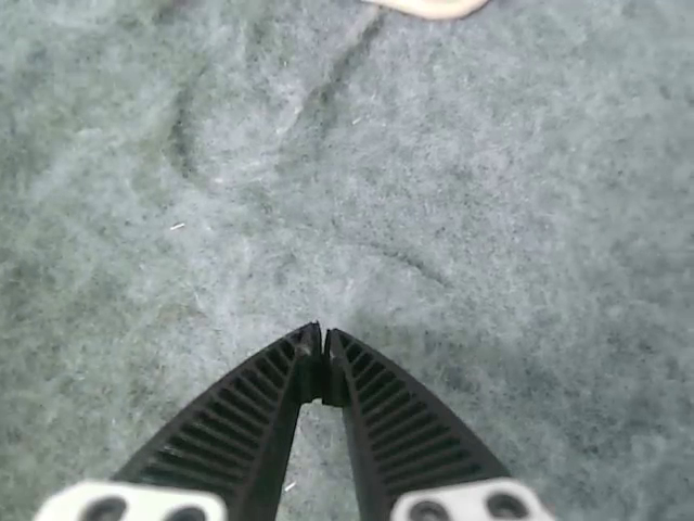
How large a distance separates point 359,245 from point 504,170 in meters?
0.046

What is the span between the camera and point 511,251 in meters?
0.136

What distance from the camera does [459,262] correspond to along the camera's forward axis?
0.137 m

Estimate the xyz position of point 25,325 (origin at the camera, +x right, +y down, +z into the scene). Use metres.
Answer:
(-0.097, 0.021, 0.152)

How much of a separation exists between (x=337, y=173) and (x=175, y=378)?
0.250ft

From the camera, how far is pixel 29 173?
0.533 feet

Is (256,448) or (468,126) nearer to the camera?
(256,448)

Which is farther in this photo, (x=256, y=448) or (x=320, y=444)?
(x=320, y=444)

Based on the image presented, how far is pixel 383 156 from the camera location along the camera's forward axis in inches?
5.75

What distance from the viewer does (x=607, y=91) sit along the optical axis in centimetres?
14.0

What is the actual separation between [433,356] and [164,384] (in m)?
0.077

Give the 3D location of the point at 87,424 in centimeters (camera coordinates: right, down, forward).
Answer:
(-7.3, 4.9, 14.3)

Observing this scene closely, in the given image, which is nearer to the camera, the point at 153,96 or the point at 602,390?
the point at 602,390

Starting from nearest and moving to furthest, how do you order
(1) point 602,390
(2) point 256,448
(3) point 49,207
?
1. (2) point 256,448
2. (1) point 602,390
3. (3) point 49,207

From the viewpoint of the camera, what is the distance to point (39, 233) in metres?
0.157

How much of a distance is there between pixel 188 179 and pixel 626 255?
0.127 m

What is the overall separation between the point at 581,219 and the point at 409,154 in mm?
51

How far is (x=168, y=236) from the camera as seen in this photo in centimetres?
15.1

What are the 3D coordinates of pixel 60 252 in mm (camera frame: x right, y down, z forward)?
(-88, -1, 155)

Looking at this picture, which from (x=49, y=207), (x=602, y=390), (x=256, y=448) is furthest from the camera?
(x=49, y=207)

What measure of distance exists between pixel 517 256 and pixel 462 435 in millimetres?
63

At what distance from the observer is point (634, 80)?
13.9 centimetres

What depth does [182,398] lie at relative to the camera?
0.140 metres
